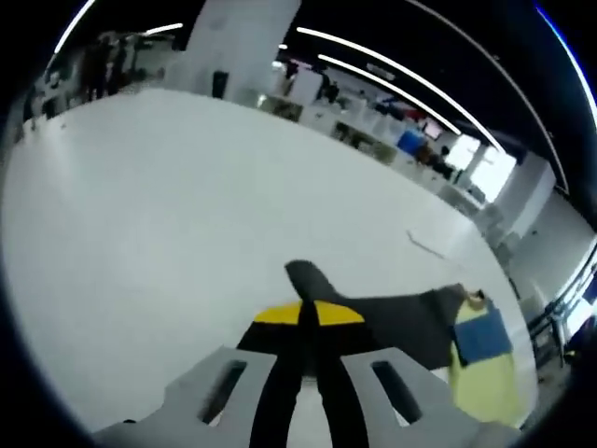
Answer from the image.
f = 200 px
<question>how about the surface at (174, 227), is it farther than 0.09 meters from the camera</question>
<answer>yes</answer>
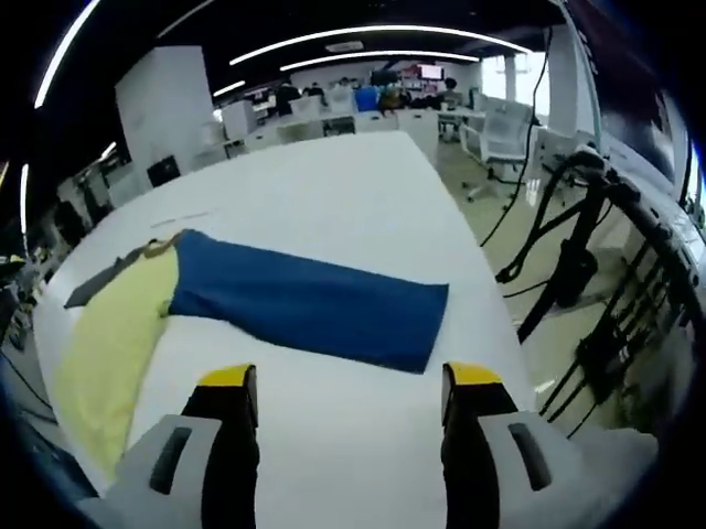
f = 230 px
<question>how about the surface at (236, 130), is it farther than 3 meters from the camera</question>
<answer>no</answer>
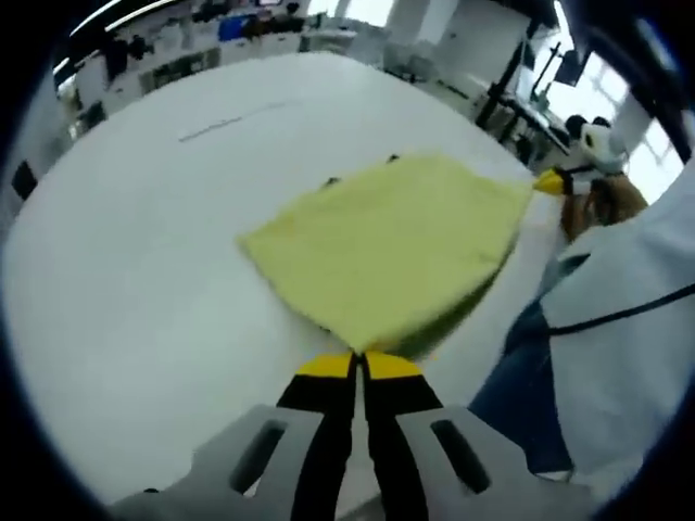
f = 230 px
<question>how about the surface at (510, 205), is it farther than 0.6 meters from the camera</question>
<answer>no</answer>
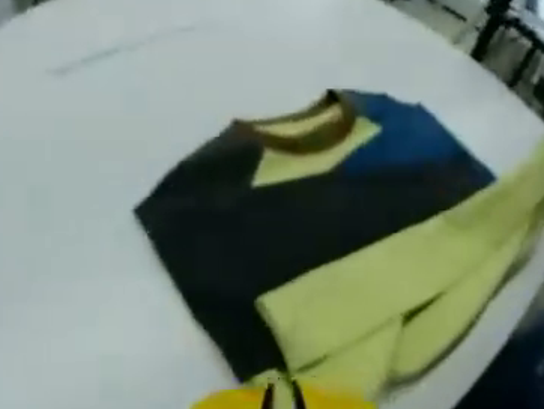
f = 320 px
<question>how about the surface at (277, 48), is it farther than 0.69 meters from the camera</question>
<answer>no</answer>
